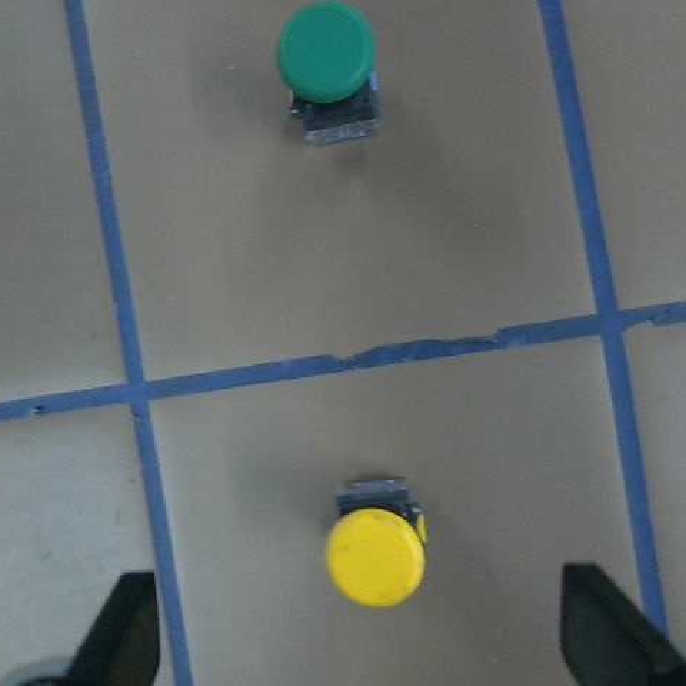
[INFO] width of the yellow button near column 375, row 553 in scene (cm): 4
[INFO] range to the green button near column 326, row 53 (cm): 25
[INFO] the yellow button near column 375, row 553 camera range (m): 0.25
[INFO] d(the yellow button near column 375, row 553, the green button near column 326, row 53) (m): 0.19
